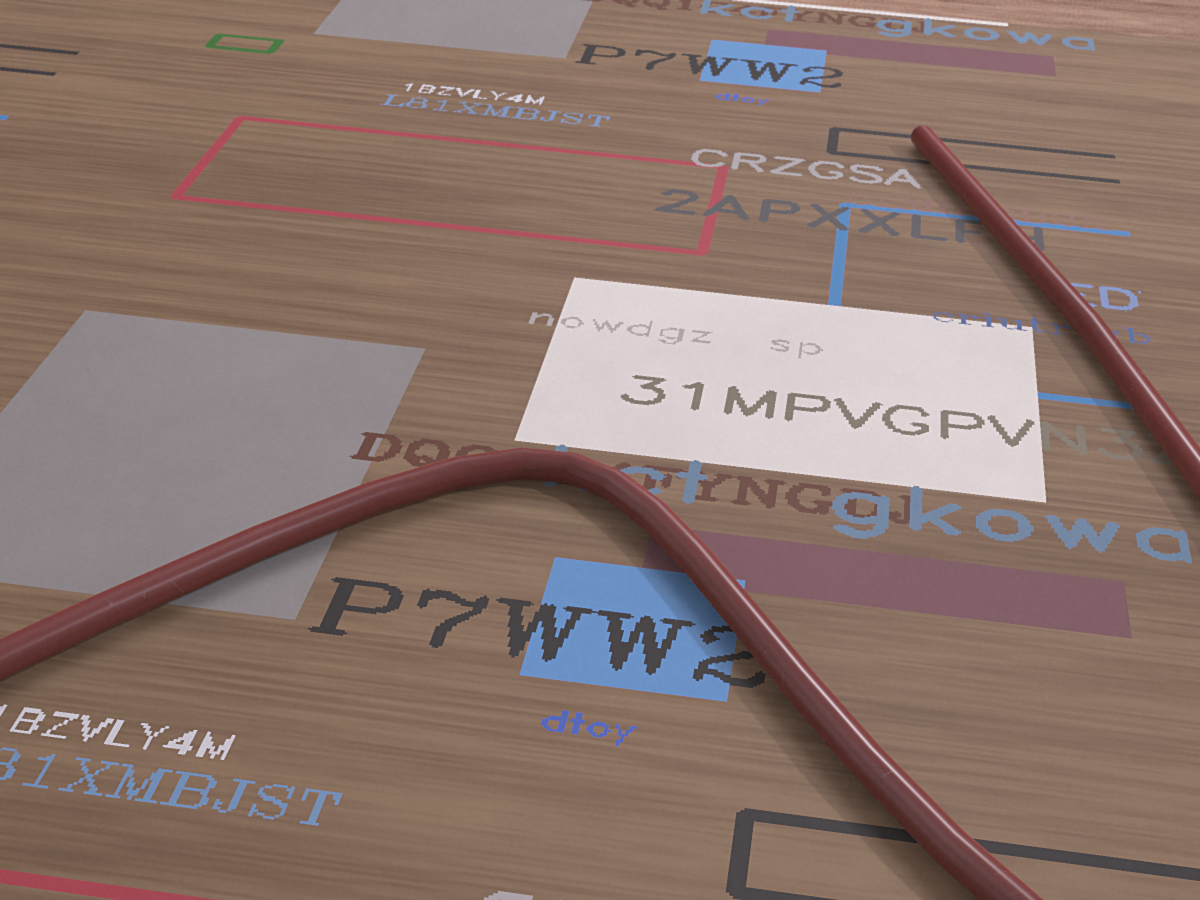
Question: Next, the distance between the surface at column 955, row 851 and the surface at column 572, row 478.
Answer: 12.8 centimeters

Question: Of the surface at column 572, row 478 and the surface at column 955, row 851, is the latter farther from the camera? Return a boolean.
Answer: false

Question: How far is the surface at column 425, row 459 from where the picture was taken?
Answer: 43.0 centimeters

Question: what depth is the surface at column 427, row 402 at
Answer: 45.1 centimeters

